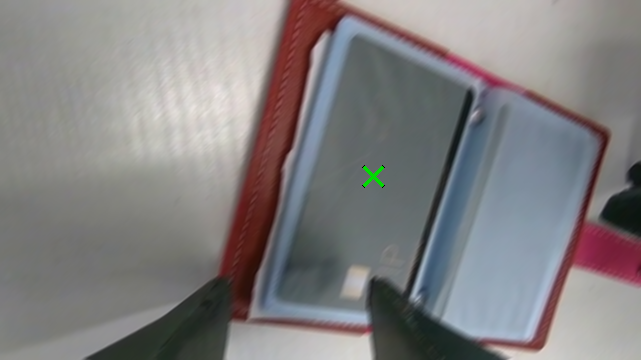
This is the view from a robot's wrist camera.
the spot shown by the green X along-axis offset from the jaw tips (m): 0.038
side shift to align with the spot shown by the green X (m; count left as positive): -0.026
